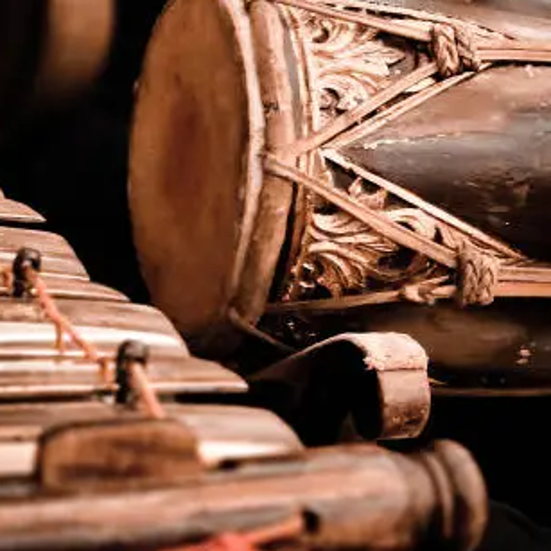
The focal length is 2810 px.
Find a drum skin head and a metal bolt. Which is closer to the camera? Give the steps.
Drum skin head: pixel (198, 157), depth ≈ 176.9 cm
Metal bolt: pixel (126, 370), depth ≈ 148.0 cm
Depths: 148.0 < 176.9
Answer: metal bolt
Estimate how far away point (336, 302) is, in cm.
172.8
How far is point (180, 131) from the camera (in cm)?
179.9
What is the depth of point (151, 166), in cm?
183.5
